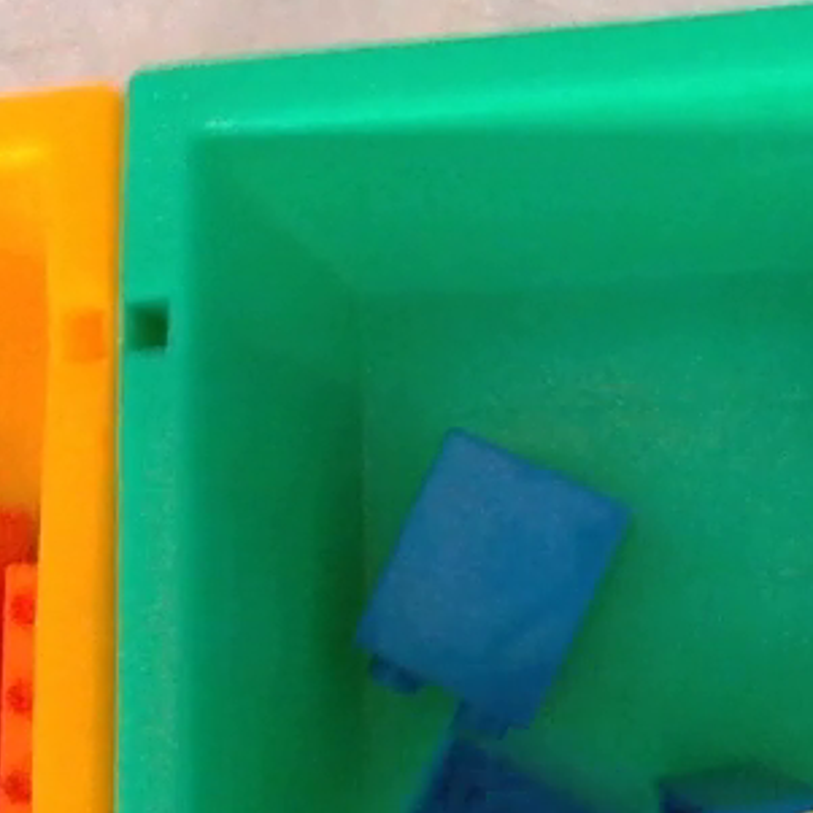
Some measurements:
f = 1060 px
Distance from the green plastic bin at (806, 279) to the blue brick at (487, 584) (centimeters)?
8.2 cm

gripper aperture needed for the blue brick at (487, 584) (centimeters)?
3.1 cm

